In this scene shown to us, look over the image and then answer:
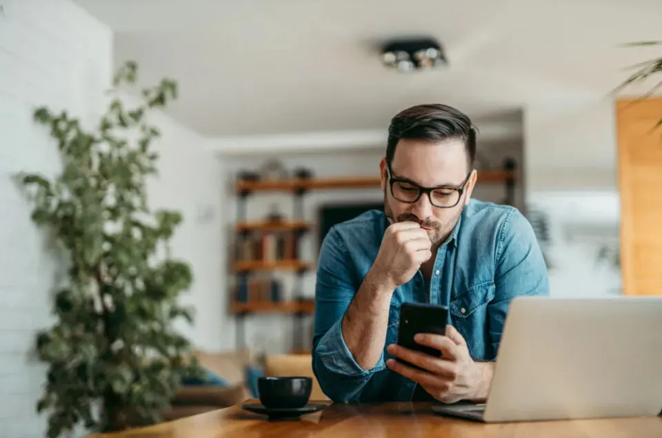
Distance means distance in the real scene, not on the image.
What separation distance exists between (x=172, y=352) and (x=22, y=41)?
2.57 m

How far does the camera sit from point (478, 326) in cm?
169

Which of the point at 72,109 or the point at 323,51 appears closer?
the point at 72,109

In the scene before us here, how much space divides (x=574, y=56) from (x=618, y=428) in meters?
4.18

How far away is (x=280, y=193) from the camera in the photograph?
26.3 ft

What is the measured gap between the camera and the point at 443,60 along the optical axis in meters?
4.72

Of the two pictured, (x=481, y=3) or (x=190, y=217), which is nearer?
(x=481, y=3)

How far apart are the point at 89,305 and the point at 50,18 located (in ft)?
4.56

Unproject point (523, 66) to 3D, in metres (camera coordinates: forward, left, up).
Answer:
(5.16, -1.31, 1.04)

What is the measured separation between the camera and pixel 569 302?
3.70 feet

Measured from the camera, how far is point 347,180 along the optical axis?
7.63m

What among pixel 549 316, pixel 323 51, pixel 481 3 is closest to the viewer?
pixel 549 316

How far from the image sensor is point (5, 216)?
3.20 meters

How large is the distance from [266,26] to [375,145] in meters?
3.13

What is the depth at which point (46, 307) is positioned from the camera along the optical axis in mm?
3531

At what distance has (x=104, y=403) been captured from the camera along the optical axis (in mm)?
3695

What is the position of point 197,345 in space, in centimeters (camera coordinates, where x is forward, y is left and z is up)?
(707, 124, -118)

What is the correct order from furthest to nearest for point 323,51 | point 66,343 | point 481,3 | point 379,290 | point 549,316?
point 323,51
point 481,3
point 66,343
point 379,290
point 549,316

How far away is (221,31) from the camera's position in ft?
14.4

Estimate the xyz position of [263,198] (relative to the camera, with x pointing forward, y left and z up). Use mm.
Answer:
(8070, 722, 216)

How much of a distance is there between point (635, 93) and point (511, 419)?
16.9 feet

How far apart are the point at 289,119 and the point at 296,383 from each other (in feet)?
18.2

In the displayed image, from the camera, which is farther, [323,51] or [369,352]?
[323,51]
